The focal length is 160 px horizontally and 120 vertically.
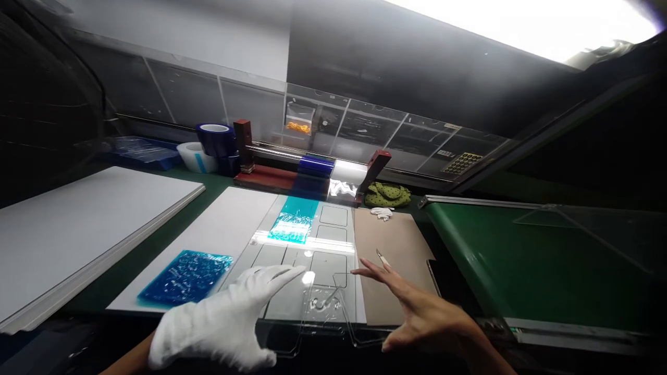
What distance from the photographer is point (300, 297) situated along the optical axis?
0.417 metres

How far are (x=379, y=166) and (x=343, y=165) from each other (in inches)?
5.50

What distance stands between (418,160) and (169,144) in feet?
3.743

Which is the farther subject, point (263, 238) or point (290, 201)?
point (290, 201)

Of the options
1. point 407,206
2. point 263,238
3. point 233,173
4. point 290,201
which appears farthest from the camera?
point 407,206

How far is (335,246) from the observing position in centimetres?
56.4

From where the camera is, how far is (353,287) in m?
0.472

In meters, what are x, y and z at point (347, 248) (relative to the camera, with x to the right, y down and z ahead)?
(0.058, 0.287, 0.571)

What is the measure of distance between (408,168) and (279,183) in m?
0.618

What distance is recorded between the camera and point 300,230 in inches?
22.89

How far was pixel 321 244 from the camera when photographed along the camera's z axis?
0.556 metres

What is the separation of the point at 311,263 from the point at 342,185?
0.380 m

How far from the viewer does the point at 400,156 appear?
74.8 cm

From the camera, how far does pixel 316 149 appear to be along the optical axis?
72.6 centimetres

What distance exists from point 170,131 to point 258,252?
810mm

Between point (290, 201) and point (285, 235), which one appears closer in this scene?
point (285, 235)

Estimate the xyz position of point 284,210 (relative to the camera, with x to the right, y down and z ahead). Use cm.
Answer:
(-17.7, 11.9, 62.5)

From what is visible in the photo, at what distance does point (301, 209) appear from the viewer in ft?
2.089

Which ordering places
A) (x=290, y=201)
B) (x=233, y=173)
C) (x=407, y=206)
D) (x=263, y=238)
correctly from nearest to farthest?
(x=263, y=238)
(x=290, y=201)
(x=233, y=173)
(x=407, y=206)

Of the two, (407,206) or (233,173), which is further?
(407,206)

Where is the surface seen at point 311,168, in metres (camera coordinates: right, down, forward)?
(-0.080, -0.101, 0.661)

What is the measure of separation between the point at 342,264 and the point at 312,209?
272 mm

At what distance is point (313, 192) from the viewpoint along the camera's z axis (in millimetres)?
691
